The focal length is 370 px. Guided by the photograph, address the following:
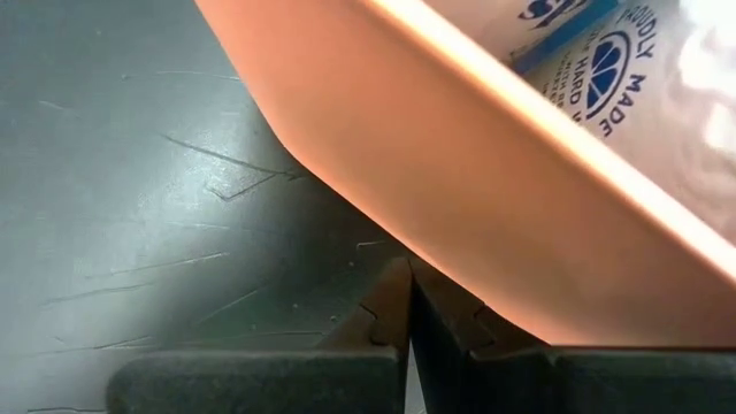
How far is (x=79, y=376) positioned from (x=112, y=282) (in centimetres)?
3.3

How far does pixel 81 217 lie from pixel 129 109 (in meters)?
0.04

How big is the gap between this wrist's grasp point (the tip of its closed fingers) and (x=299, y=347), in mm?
60

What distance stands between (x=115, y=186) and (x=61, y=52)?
50mm

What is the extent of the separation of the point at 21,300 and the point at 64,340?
19mm

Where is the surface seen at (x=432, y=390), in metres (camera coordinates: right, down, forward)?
(0.012, 0.036, 0.075)

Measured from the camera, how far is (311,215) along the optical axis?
0.15 m

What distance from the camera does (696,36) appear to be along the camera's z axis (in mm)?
61

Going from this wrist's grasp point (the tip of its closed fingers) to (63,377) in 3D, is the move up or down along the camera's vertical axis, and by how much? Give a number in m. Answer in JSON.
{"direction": "down", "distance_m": 0.037}

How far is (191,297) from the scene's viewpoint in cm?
13.4

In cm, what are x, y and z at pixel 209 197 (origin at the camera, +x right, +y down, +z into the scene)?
(-6.0, -0.5, 13.8)

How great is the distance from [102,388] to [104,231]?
0.05 m

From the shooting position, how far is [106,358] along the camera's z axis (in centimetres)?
12.7

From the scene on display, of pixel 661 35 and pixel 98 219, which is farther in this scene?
pixel 98 219

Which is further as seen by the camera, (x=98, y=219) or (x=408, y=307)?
(x=98, y=219)

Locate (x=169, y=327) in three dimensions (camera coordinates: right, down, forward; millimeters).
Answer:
(-72, 42, 132)

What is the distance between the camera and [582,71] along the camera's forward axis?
0.08m

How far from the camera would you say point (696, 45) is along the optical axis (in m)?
0.06

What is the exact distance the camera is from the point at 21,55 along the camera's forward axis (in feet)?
0.41

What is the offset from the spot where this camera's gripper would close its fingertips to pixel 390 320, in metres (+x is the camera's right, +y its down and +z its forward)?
(-0.007, 0.001, -0.042)

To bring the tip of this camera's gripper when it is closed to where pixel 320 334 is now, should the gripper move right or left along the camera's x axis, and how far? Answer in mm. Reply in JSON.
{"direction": "left", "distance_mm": 30}

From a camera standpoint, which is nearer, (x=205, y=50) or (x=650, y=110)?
(x=650, y=110)

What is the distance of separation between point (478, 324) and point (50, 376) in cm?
14.2

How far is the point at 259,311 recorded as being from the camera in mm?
140

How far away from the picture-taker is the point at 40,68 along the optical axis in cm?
12.7
